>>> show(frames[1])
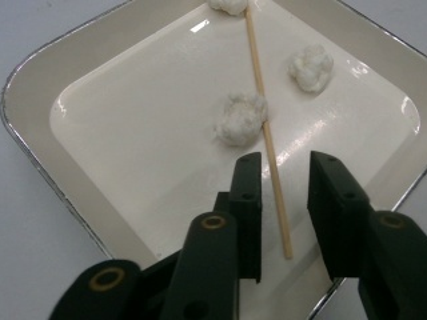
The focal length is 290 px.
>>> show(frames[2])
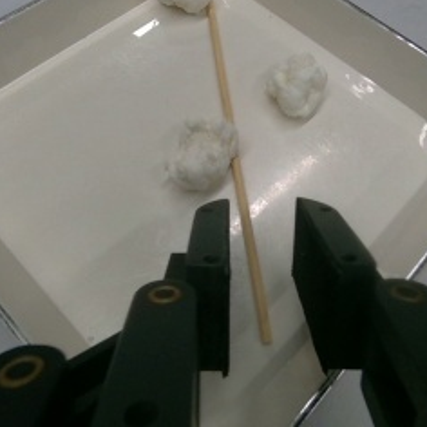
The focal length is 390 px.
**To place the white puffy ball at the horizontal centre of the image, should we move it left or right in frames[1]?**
left

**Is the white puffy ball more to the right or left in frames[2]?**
right

